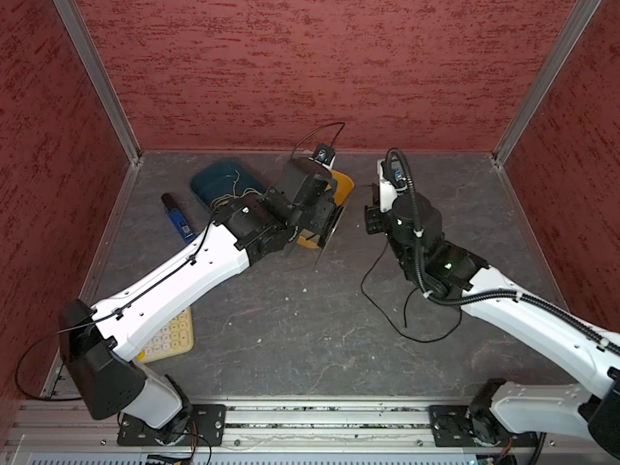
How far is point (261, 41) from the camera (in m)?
0.962
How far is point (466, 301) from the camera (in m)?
0.541
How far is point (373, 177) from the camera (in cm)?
118.0
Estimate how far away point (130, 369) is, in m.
0.430
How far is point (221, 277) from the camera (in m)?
0.491
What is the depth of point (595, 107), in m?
0.879
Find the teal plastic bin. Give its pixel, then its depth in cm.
(218, 181), 114.9 cm
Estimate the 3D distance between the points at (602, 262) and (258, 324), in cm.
78.5
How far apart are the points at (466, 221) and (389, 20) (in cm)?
58.1
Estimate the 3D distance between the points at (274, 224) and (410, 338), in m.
0.546
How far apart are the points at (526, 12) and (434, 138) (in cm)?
41.4
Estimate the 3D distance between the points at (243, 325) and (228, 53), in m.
0.675
